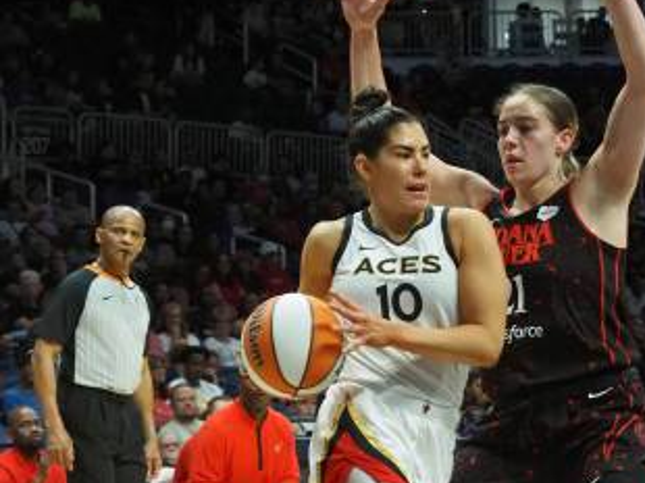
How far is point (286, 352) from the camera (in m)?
5.824
